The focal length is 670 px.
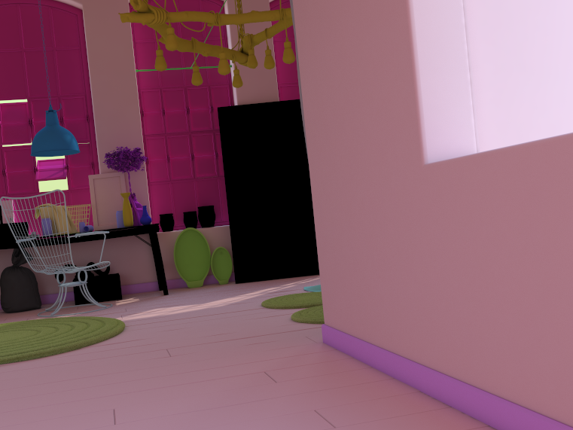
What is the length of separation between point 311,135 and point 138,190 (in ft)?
15.3

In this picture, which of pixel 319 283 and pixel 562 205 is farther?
pixel 319 283

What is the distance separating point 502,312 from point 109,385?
208 cm

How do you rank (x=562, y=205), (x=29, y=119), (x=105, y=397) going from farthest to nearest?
(x=29, y=119) > (x=105, y=397) > (x=562, y=205)

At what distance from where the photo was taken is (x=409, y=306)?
9.33 ft

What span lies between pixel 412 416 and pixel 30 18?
7295mm

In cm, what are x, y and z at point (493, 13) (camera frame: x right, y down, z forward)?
(84, -82, 279)

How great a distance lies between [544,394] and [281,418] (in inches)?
39.3

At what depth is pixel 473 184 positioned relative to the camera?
7.48ft

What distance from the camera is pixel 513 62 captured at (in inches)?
111

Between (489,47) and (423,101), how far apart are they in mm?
419

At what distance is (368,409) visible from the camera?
2.60m

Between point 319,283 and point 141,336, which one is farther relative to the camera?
point 319,283

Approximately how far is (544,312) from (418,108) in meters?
0.96

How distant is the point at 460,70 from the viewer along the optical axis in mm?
2659

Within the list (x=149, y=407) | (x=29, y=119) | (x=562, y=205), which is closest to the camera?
(x=562, y=205)

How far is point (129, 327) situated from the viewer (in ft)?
17.5

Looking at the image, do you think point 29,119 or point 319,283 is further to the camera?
point 29,119

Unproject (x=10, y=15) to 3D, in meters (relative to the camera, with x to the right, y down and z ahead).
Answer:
(-3.33, -2.40, 7.95)

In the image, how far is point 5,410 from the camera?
3049 mm

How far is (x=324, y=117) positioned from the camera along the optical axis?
3.62 metres

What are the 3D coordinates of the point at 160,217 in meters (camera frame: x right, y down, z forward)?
(-1.57, 0.03, 8.23)

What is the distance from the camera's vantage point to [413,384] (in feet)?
9.31
